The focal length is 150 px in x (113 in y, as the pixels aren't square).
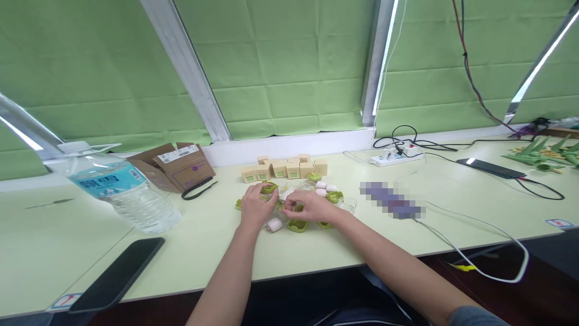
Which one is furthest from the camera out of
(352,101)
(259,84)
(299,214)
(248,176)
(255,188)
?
(352,101)

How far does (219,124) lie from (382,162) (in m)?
0.760

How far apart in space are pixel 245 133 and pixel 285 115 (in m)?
0.241

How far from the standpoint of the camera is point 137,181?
359mm

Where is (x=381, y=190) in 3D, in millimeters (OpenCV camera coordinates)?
(288, 117, 468)

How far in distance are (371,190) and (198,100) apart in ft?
2.668

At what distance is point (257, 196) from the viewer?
36.3 cm

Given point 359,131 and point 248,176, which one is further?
point 359,131

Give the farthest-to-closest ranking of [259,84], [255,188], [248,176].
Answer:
[259,84] → [248,176] → [255,188]

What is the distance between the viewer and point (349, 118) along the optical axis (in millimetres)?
818

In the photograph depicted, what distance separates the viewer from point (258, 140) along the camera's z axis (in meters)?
0.755

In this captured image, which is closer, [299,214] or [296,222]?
[299,214]

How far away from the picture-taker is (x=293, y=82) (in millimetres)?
701

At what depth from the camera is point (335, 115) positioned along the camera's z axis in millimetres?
813

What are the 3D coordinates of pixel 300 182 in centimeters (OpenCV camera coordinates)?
(3.9, 9.1, 53.2)

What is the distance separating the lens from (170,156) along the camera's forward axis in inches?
21.68

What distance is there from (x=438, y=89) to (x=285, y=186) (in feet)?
2.907

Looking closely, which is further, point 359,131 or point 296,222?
point 359,131

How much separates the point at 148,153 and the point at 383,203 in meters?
0.850

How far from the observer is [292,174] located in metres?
0.601

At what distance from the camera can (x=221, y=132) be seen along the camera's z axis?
758 mm

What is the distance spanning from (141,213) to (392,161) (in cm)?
85.6

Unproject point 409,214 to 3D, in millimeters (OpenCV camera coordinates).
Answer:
(331, 190, 409)
